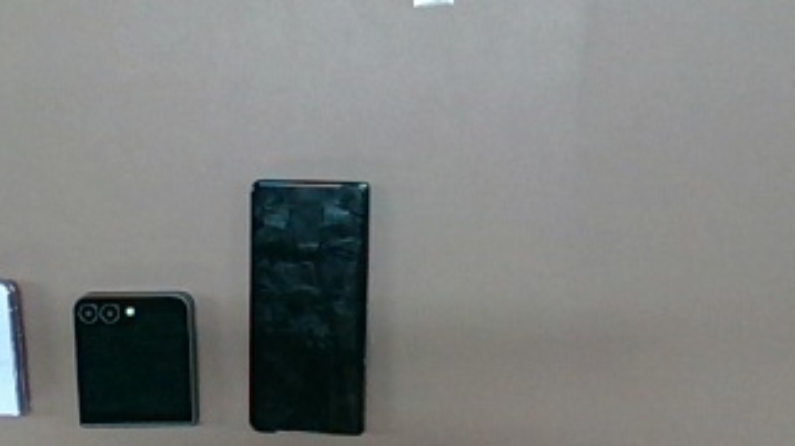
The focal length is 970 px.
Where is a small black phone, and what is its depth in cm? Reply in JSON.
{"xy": [310, 225], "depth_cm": 58.7}
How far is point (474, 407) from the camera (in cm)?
61.3
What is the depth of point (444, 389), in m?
0.612
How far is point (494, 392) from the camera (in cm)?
61.2
